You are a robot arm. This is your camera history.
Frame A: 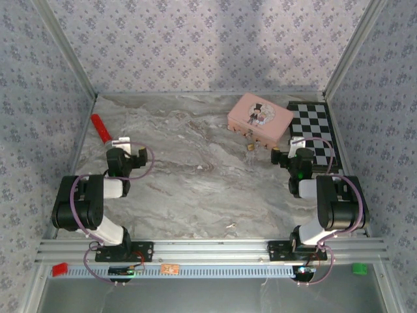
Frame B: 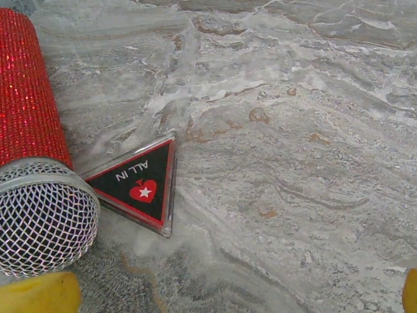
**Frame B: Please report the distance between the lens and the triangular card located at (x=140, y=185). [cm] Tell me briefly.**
Maybe 18.4 centimeters.

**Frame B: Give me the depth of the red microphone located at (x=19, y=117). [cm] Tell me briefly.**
About 18.5 centimeters.

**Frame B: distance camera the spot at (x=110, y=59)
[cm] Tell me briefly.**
Maybe 28.2 centimeters.

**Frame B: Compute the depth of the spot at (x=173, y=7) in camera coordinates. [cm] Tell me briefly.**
About 32.9 centimeters.

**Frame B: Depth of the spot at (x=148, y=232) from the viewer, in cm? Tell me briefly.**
17.3 centimeters or so.

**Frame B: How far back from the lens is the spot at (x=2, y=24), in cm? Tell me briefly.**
25.7 centimeters from the camera.

